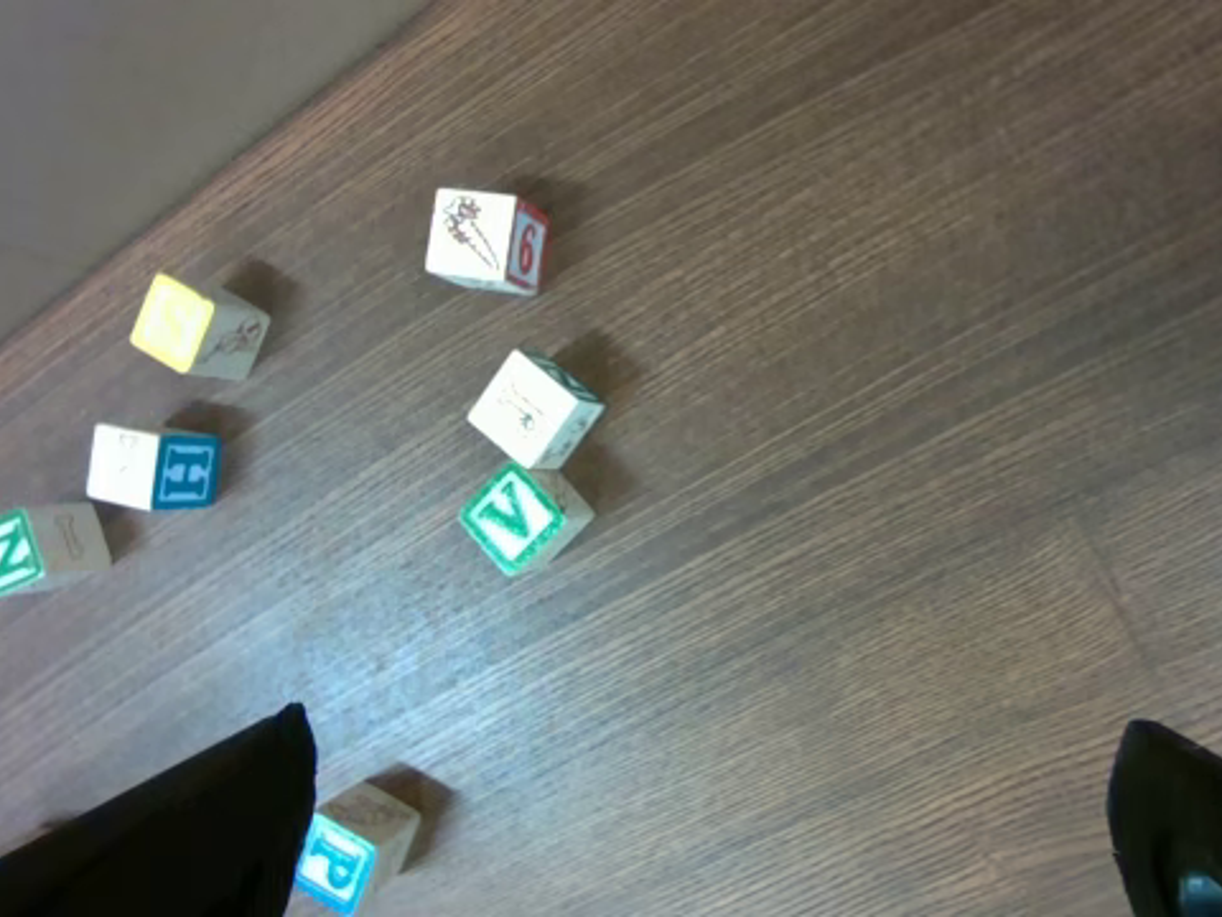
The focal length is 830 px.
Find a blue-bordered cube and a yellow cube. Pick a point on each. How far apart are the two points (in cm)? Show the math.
Blue-bordered cube: pixel (151, 469), depth ≈ 30.9 cm
Yellow cube: pixel (202, 329), depth ≈ 30.5 cm
Gap across the image ≈ 5.7 cm
Depth gap = 30.9 − 30.5 = 0.4 cm
Distance = √(gap across the image² + depth gap²) = √(5.7² + 0.4²) = 5.7 cm
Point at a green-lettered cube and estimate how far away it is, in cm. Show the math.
Position in the image: (525, 513)
Edge pixels: (484, 550), (564, 480)
Apparent size = √((564 − 484)² + (550 − 480)²) = 106 px
Real size ≈ 3.6 cm
Distance from the camera = focal length × real size / apparent size = 830 × 3.6 / 106 = 28.2 cm
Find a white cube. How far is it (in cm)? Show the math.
Position in the image: (484, 240)
Edge pixels: (431, 233), (542, 248)
Apparent size = √((542 − 431)² + (248 − 233)²) = 112 px
Real size ≈ 3.8 cm
Distance from the camera = focal length × real size / apparent size = 830 × 3.8 / 112 = 28.2 cm
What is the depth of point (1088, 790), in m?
0.273
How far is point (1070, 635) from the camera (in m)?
0.273
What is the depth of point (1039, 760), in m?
0.275
